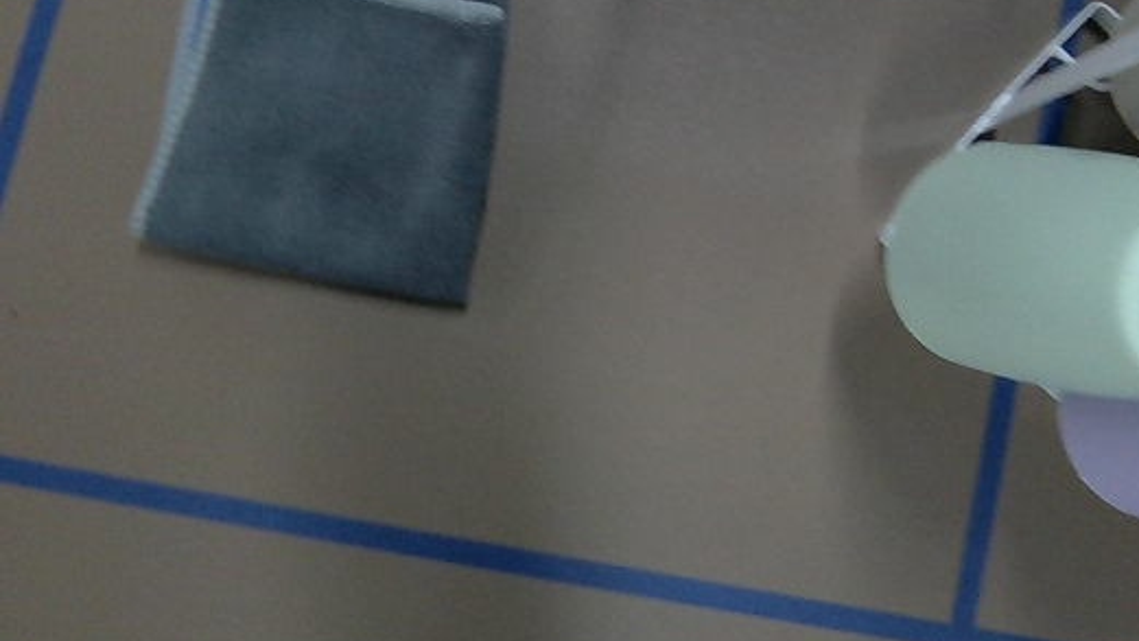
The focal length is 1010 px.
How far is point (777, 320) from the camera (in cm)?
39.0
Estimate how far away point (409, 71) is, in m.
0.382
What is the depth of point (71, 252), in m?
0.376
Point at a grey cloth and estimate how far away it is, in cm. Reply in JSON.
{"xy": [331, 106], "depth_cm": 38.8}
